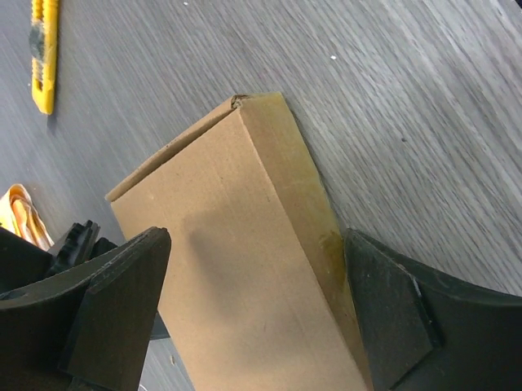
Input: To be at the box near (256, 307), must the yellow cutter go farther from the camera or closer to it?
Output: Closer.
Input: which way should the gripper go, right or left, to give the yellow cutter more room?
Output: Right.
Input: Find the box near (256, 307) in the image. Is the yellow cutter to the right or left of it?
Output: Left.
